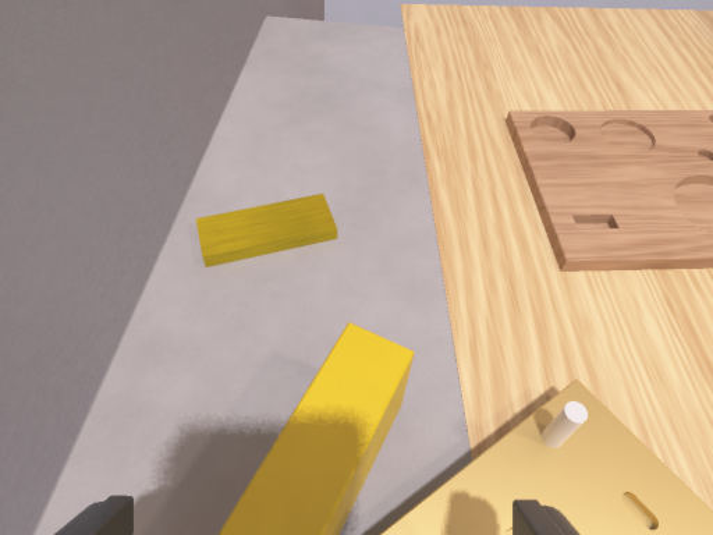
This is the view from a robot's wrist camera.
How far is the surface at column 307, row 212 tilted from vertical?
90 degrees
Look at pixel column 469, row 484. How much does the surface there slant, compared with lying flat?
0 degrees
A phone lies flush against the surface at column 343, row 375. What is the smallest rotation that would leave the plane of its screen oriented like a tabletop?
0 degrees
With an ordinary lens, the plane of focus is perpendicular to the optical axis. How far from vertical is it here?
52 degrees
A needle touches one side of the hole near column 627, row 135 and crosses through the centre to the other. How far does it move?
3.2 centimeters
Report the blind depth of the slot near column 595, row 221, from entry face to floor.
0.6 centimeters
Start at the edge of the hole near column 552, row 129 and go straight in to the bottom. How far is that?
0.7 centimeters
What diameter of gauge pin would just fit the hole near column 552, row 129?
2.6 centimeters
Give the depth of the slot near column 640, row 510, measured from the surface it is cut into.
0.4 centimeters
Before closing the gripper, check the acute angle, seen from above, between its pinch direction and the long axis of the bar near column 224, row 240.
18 degrees
